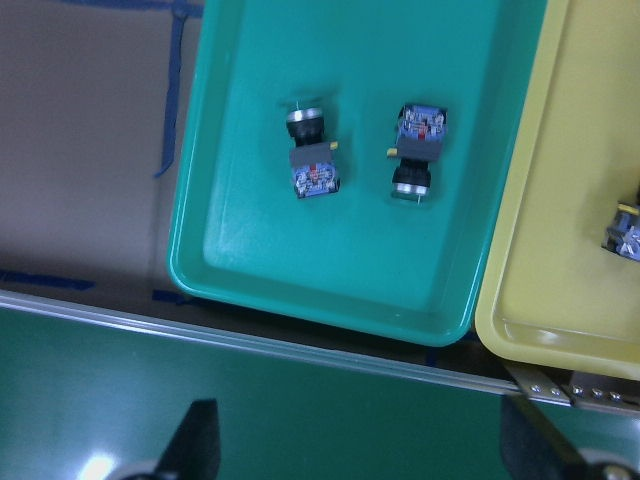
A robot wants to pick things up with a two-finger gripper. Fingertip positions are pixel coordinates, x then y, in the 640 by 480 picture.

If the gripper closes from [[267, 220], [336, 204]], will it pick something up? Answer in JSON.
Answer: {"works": false, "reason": "slips"}

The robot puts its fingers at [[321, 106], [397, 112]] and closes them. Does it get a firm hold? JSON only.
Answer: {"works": false, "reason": "finger_hits_object"}

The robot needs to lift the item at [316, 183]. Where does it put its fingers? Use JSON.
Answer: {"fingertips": [[279, 157], [350, 150]]}

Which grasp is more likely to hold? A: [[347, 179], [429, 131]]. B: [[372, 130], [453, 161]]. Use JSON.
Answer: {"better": "B", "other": "finger_hits_object"}

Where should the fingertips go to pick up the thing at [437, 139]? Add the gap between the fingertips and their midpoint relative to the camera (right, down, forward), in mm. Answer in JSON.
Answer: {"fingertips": [[374, 143], [446, 162]], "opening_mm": 58, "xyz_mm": [70, -69, 368]}

